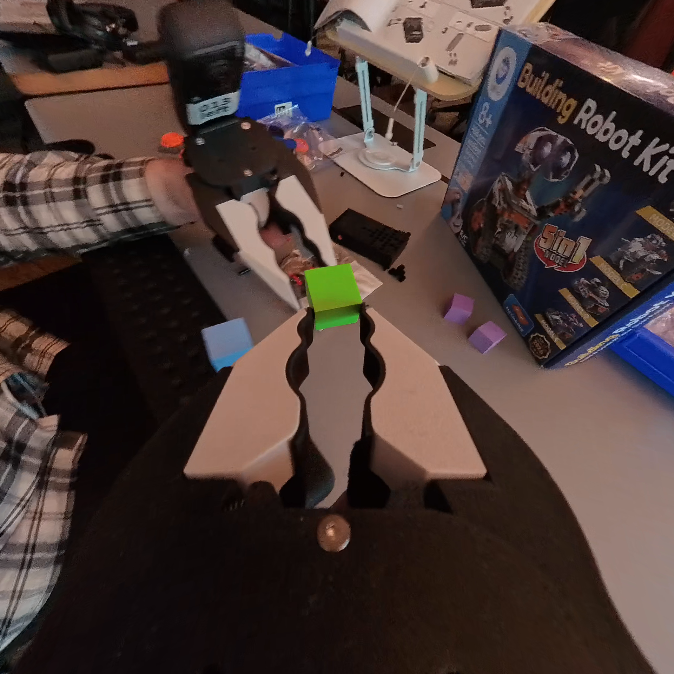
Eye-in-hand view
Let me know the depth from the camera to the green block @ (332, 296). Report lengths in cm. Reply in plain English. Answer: From the viewpoint of this photo, the green block @ (332, 296) is 14.3 centimetres away.
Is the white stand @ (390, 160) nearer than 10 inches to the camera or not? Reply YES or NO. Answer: NO
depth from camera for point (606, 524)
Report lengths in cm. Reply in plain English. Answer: Point (606, 524) lies at roughly 25.1 centimetres from the camera.
